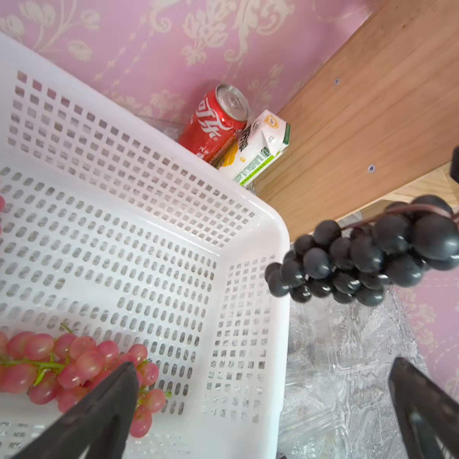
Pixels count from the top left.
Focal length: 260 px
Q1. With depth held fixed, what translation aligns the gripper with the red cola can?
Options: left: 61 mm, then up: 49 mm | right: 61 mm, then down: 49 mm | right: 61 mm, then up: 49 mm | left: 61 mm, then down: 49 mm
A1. left: 61 mm, then up: 49 mm

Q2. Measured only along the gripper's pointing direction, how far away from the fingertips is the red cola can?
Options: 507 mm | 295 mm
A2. 295 mm

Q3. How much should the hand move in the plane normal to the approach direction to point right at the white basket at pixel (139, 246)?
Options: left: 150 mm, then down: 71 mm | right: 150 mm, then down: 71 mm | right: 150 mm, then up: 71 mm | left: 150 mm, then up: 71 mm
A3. left: 150 mm, then down: 71 mm

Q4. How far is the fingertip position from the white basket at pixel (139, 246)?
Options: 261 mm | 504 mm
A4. 261 mm

